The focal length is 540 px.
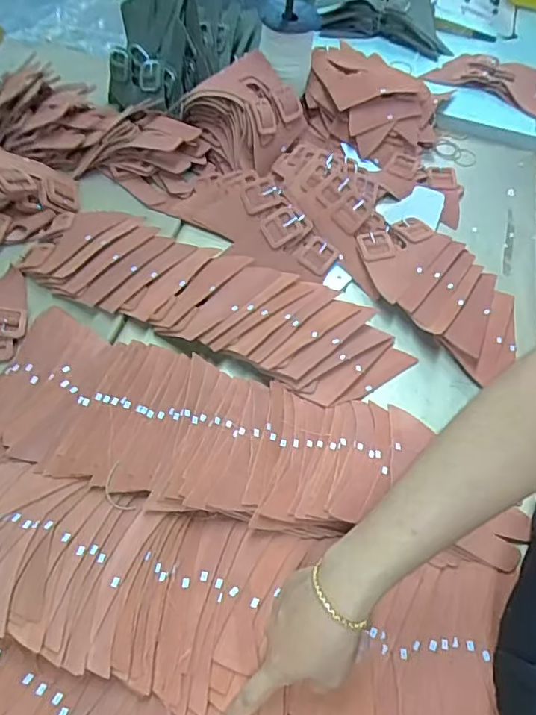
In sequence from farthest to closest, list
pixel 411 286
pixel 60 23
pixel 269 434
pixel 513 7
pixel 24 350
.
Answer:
1. pixel 513 7
2. pixel 60 23
3. pixel 411 286
4. pixel 24 350
5. pixel 269 434

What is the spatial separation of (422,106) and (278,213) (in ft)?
1.180

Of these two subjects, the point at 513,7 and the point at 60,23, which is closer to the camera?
the point at 60,23

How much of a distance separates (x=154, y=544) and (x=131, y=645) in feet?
0.267

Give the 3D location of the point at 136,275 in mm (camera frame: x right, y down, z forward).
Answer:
(-172, -107, 703)

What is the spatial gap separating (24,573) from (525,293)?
69.5 centimetres

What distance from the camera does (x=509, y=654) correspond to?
0.389 meters

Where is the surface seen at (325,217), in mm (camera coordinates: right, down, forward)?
(81, -200, 768)

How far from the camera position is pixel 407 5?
1.041m

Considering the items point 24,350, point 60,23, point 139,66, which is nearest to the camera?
point 24,350

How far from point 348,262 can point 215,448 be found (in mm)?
359

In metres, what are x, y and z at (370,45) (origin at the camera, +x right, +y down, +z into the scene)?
(0.201, -0.611, 1.055)

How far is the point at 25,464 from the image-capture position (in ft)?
1.778

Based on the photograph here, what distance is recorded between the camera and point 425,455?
0.367 m

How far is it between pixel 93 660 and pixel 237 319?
0.386 metres

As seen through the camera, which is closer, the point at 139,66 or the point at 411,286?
the point at 411,286

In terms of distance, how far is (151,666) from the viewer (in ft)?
1.456

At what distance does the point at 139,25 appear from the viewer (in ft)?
2.762

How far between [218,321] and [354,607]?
15.22 inches

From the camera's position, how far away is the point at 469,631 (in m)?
0.498

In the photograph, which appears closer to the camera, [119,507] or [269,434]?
[119,507]

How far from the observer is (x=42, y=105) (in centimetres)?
81.6

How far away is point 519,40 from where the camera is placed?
3.683ft
